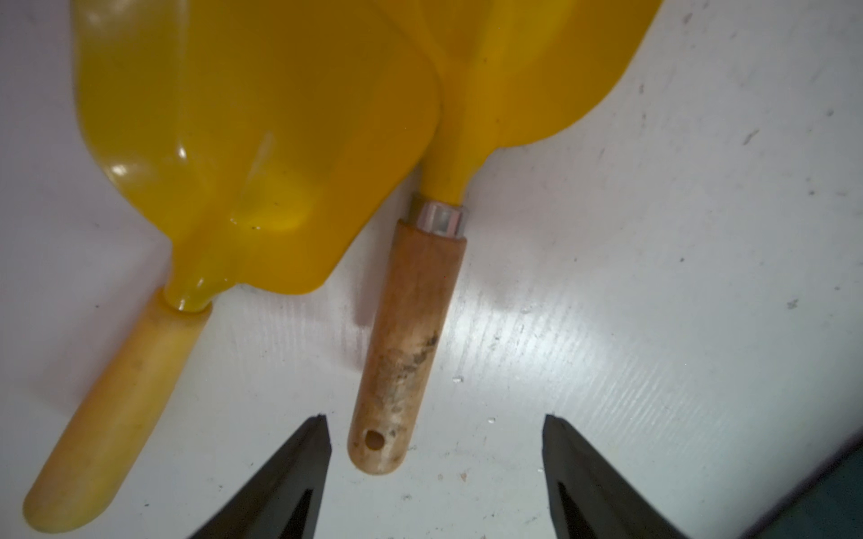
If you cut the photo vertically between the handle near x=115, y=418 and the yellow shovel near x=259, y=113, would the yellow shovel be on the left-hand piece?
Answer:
No
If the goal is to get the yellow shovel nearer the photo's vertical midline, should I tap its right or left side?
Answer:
Left
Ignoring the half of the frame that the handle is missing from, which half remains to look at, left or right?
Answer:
Left
